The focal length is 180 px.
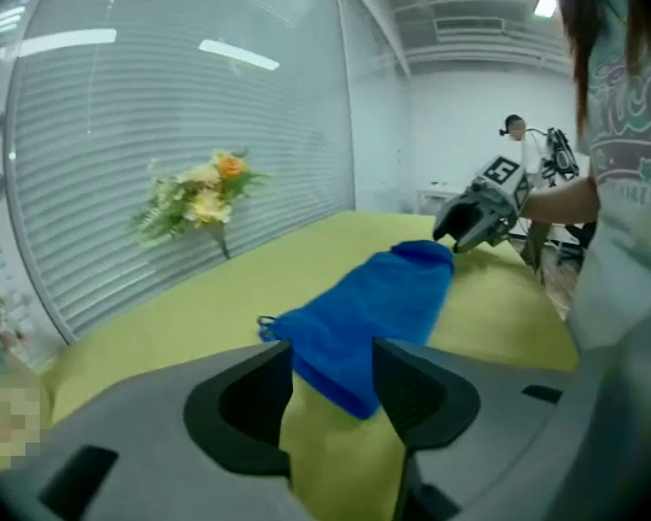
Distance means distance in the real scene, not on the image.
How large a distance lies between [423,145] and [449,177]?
59.9 centimetres

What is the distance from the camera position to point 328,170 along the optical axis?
683mm

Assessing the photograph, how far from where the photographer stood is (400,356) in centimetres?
7.6

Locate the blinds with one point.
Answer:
[156,122]

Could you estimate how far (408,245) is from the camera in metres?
0.299

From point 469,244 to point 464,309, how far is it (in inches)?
4.70

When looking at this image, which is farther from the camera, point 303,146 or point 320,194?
point 320,194

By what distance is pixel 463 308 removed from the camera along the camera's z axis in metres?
0.197

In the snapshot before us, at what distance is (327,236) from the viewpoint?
18.86 inches

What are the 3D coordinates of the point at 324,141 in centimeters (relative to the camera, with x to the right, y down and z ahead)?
(-0.4, -46.1, 62.5)

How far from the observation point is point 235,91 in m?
0.308

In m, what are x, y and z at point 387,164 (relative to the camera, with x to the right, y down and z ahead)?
(0.490, -0.754, 1.282)

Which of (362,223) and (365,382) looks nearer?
(365,382)

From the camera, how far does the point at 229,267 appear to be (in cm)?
35.9

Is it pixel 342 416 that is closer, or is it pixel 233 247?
pixel 342 416

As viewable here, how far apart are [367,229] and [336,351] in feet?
1.348

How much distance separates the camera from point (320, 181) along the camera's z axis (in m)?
0.658

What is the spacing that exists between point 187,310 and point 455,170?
118.19 inches
